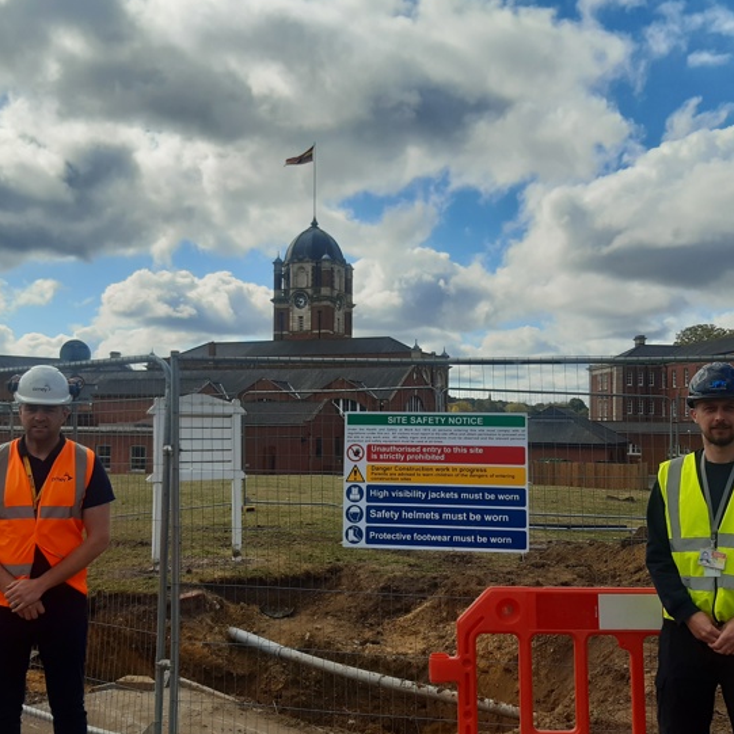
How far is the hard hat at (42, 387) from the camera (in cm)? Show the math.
Edges: (13, 397), (71, 397)
Actual size ≈ 21.9 cm
Size in pixels = 71 - 13 = 58 px
Focal length ≈ 810 px
Depth = focal length · actual size / size in pixels = 810 · 21.9 / 58 = 305.8 cm
